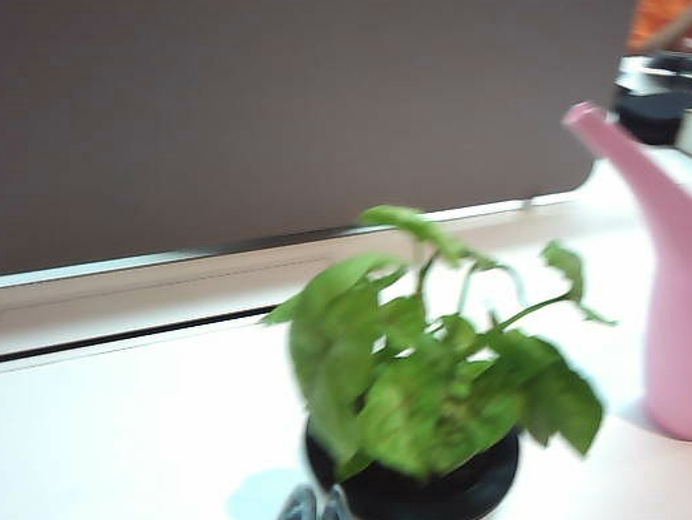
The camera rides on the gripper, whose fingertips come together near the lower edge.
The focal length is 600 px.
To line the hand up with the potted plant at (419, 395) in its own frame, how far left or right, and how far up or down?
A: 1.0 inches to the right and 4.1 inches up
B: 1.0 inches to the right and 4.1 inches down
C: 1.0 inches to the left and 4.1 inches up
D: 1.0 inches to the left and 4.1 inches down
B
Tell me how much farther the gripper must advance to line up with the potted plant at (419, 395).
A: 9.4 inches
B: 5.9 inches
B
